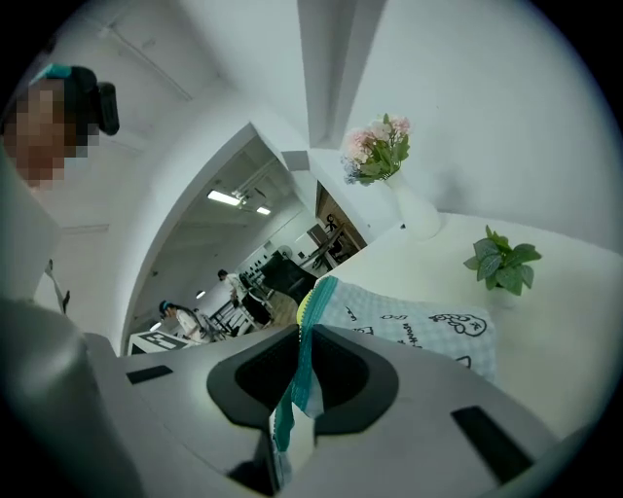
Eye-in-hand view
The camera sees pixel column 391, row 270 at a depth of 0.37 meters.
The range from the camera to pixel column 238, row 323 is 3.29 meters.
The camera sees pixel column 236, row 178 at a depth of 3.02 meters.
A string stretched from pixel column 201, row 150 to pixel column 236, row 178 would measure 2.13 meters.
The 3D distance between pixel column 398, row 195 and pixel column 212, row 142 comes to 1.67 meters.
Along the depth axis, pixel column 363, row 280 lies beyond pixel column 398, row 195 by 0.09 meters.
